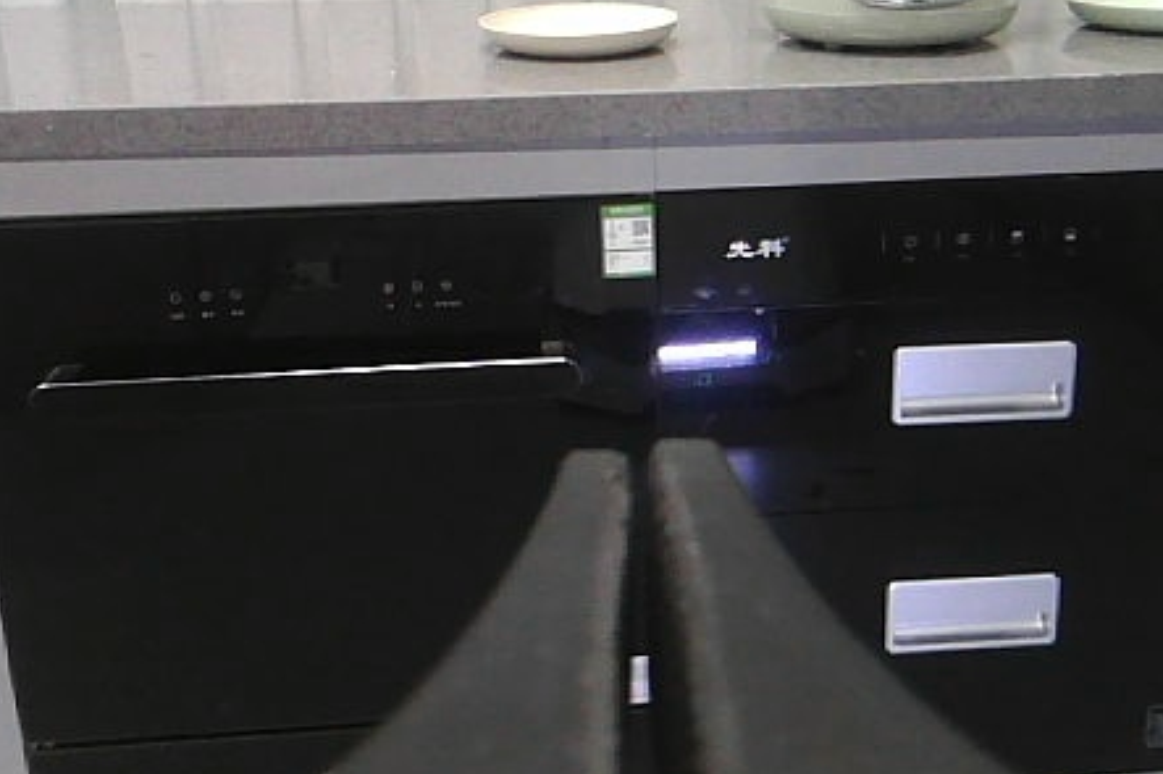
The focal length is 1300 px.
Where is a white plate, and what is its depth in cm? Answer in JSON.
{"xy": [639, 32], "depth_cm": 118.8}
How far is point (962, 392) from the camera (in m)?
1.165
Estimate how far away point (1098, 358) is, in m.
1.167
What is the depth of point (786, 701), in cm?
7.7
